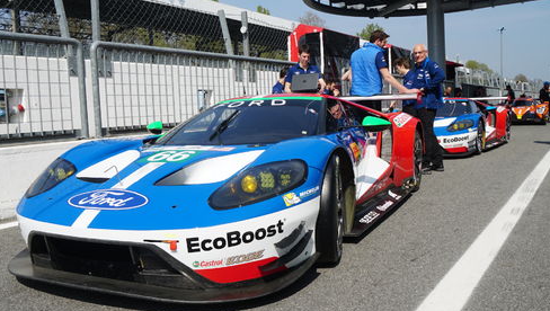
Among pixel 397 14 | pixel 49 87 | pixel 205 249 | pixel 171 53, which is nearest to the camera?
pixel 205 249

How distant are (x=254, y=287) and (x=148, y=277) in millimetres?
485

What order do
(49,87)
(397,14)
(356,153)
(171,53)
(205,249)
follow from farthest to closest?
(397,14), (171,53), (49,87), (356,153), (205,249)

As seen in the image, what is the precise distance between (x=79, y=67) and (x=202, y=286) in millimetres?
3928

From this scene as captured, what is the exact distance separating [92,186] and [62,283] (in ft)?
1.94

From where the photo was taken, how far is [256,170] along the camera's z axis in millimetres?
2581

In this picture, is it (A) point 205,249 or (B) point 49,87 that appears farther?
(B) point 49,87

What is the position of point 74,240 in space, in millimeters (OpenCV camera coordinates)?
(-914, 389, 2269)

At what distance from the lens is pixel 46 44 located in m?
5.21

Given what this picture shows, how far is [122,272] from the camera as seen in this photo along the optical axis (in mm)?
2276

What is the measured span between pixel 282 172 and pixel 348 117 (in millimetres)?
1683

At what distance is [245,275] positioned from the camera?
2338mm

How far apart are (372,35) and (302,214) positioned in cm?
452

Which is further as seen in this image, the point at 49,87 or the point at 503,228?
the point at 49,87

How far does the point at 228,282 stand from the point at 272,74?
22.2ft

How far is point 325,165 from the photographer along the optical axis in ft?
9.31

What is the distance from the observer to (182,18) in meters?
11.2

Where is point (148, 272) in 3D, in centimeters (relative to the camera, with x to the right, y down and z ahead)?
(-57, 53, 226)

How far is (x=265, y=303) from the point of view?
247cm

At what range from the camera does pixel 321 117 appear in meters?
3.56

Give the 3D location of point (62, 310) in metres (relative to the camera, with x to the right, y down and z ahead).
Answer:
(-1.03, 0.75, 2.39)

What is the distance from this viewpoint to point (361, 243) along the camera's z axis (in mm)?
3540

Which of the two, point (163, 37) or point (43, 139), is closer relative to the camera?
point (43, 139)
